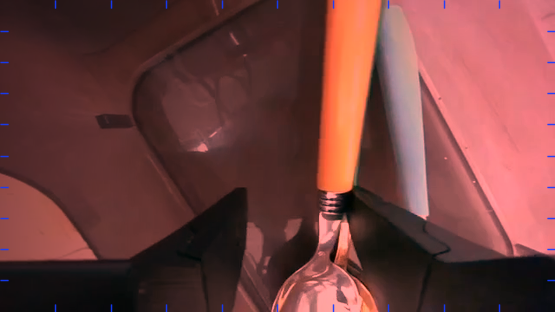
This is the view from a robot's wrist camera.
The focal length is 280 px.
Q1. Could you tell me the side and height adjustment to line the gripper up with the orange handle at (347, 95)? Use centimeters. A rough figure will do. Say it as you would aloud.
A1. Right one centimetre, up four centimetres

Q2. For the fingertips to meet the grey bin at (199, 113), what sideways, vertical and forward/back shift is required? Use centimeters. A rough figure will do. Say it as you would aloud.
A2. Left four centimetres, up three centimetres, forward three centimetres

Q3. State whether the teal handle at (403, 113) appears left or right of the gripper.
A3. Right

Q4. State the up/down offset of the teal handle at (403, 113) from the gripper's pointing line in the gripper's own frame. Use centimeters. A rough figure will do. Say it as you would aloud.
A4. Up three centimetres

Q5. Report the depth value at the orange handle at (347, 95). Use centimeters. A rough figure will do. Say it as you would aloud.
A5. Nine centimetres

